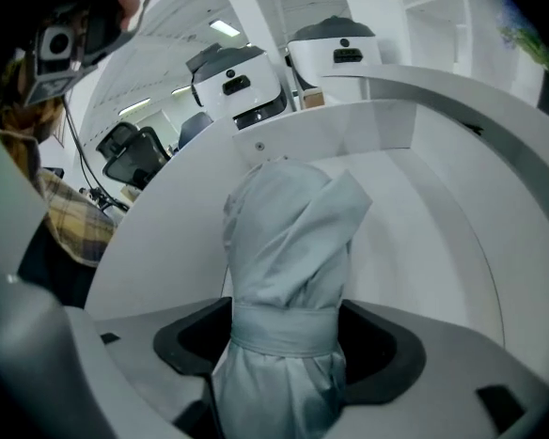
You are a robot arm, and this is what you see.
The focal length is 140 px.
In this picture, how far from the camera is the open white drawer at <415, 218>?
10.6 centimeters.
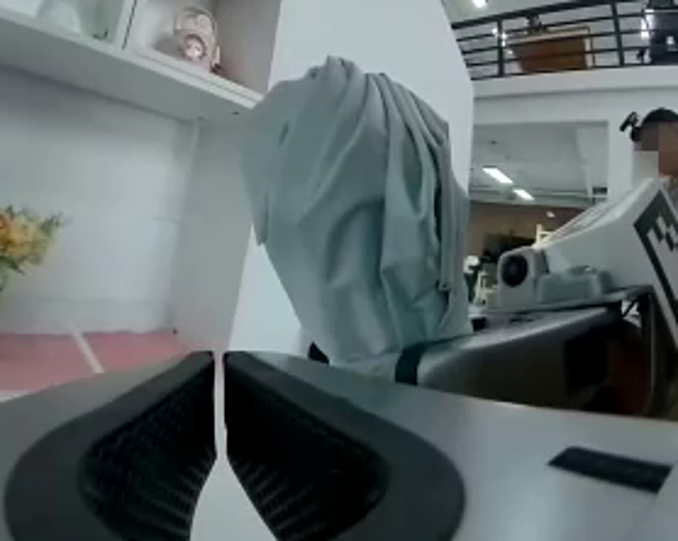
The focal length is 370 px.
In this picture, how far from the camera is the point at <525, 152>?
533.0 centimeters.
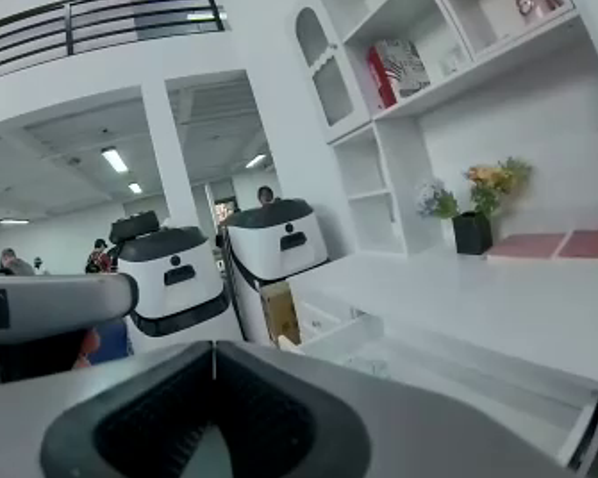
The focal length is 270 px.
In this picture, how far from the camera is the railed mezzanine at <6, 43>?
118.5 centimeters.
